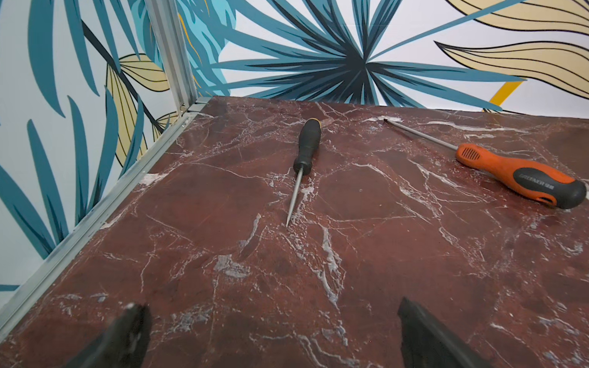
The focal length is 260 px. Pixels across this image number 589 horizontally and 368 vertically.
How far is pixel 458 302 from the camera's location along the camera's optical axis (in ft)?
0.666

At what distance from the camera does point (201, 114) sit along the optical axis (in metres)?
0.397

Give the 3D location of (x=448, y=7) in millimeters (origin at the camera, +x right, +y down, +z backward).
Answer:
(202, -221, -348)

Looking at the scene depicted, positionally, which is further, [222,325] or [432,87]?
[432,87]

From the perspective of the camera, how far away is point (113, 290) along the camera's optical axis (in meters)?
0.201

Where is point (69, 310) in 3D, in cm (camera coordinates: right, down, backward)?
(-17.2, 9.1, -18.9)

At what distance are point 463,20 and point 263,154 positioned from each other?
1.044 ft

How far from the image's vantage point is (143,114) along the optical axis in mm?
388

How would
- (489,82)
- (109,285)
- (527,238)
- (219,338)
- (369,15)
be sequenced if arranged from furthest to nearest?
1. (489,82)
2. (369,15)
3. (527,238)
4. (109,285)
5. (219,338)

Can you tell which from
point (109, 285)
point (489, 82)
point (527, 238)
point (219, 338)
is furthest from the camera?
point (489, 82)

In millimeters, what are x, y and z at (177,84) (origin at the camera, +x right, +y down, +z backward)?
(-213, -168, -440)

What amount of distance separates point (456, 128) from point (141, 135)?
46.2cm

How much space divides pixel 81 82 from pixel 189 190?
0.182 meters

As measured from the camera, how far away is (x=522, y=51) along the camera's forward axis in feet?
1.213

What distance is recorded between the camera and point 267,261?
0.727ft

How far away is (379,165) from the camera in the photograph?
30.8cm

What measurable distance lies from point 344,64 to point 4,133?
1.377 feet

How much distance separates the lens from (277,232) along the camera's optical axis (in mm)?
243

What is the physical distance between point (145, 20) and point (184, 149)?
216 millimetres

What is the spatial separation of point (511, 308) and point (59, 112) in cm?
44.4

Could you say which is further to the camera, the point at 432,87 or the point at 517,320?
the point at 432,87

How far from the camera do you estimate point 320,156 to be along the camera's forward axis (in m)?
0.321
